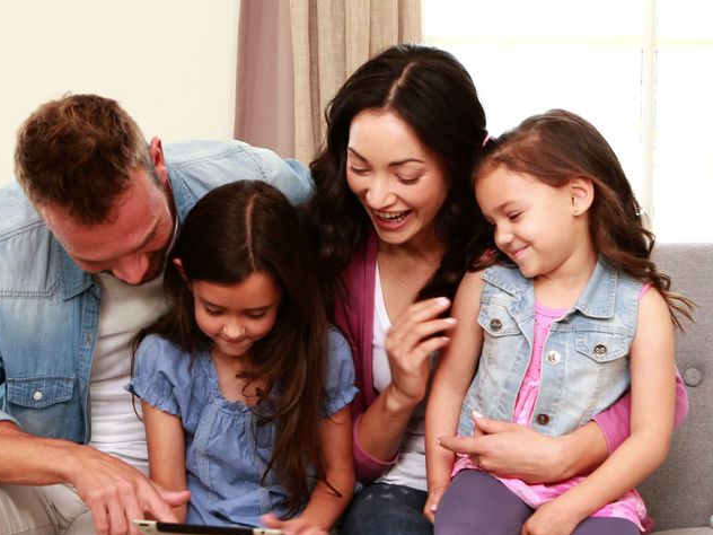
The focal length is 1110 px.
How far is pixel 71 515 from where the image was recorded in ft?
5.70

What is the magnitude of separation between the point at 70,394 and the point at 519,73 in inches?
59.1

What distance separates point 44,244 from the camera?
1740 mm

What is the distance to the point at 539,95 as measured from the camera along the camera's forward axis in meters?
2.78

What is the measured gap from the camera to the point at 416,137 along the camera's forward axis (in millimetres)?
1668

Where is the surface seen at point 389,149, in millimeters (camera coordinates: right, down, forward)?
(49, -175, 1648)

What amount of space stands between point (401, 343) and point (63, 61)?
4.90 feet

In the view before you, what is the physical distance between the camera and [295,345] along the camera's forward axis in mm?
1665

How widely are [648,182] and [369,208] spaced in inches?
49.4

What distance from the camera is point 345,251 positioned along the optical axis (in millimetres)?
1814

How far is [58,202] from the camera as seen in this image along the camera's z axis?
4.93 ft

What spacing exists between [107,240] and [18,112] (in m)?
1.38

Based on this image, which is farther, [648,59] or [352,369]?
[648,59]

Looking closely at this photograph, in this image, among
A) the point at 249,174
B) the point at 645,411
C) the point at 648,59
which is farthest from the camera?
the point at 648,59

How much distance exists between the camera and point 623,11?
2.74m

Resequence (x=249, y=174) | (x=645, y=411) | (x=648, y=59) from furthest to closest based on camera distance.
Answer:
(x=648, y=59) > (x=249, y=174) > (x=645, y=411)

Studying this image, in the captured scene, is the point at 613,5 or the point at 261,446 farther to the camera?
the point at 613,5

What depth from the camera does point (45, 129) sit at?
1.51 metres

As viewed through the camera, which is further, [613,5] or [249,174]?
[613,5]

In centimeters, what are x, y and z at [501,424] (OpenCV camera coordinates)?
(21, 23, 160)

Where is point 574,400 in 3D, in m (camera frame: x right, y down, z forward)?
(0.32, 0.20, 1.63)

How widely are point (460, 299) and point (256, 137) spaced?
3.65ft

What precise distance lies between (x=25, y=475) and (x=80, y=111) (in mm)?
506
